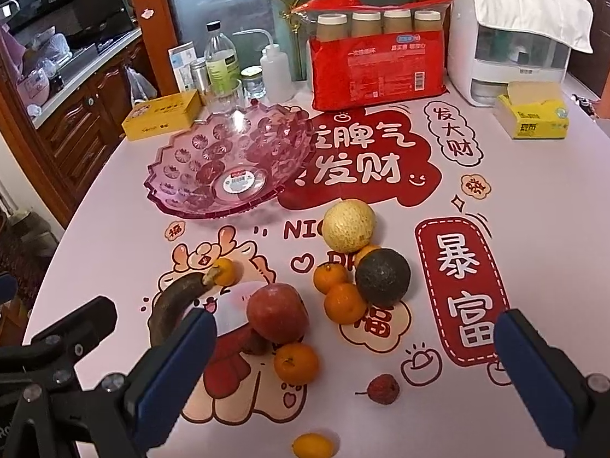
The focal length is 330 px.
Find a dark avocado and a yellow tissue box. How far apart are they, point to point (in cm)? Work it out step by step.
Dark avocado: pixel (382, 272), depth ≈ 31.7 cm
Yellow tissue box: pixel (166, 114), depth ≈ 62.2 cm
Offset in the image plane ≈ 51.3 cm
Depth offset = 62.2 - 31.7 = 30.5 cm
Straight-line distance = sqrt(offset in the image plane^2 + depth offset^2) = sqrt(51.3^2 + 30.5^2) = 59.7 cm
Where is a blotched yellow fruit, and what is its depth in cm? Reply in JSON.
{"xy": [312, 448], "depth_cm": 24.3}
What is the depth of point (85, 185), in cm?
120.4
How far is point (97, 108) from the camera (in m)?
1.275
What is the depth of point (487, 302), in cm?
36.4
